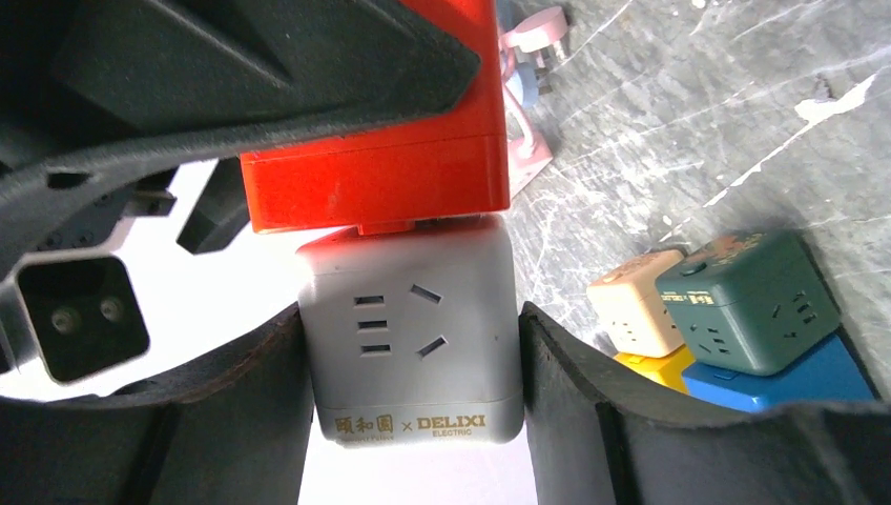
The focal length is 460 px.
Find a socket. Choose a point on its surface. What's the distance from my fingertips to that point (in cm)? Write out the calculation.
Where the fingertips would meet: pixel (425, 308), depth ≈ 14.9 cm
Socket: pixel (410, 295), depth ≈ 10.8 cm
Ahead = object depth − fingertip depth = 10.8 − 14.9 = -4.1 cm
Right of the fingertips ≈ -0.2 cm
Down from the fingertips ≈ -0.8 cm
Straight-line distance = √(ahead² + right² + down²) = √((-4.1)² + (-0.2)² + (-0.8)²) = 4.2 cm
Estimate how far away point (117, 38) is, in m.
0.088
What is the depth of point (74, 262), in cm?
15.9
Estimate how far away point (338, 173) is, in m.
0.100
